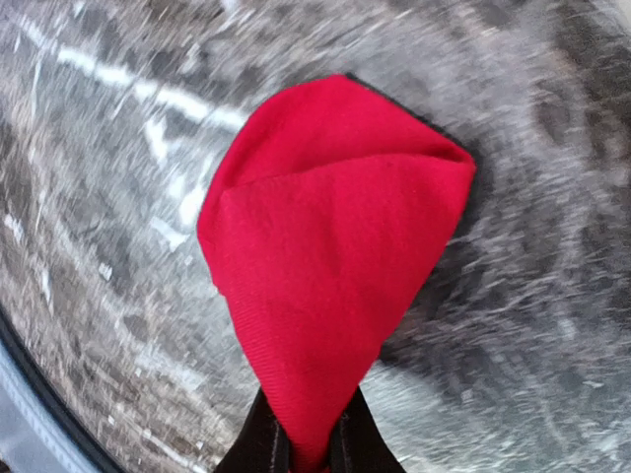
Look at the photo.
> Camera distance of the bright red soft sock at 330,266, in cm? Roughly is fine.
Approx. 6 cm.
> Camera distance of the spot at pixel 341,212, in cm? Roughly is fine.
Approx. 7 cm.
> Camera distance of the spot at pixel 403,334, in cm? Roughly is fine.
Approx. 10 cm.
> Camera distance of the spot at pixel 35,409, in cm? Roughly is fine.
Approx. 20 cm.
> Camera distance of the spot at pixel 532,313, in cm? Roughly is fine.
Approx. 9 cm.
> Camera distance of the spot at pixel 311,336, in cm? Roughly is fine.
Approx. 6 cm.
